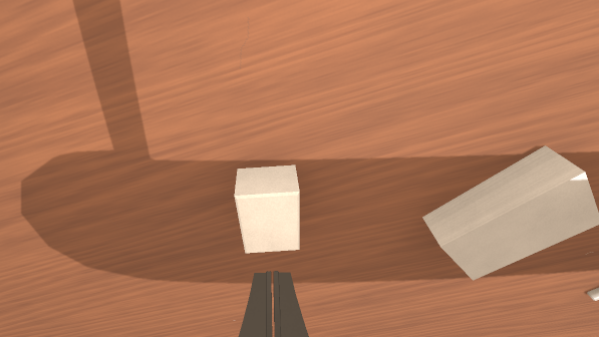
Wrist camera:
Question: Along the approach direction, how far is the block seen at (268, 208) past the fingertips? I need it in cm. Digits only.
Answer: 3

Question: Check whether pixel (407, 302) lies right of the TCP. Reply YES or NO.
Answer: YES.

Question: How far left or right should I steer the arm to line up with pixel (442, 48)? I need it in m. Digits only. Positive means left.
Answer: -0.07

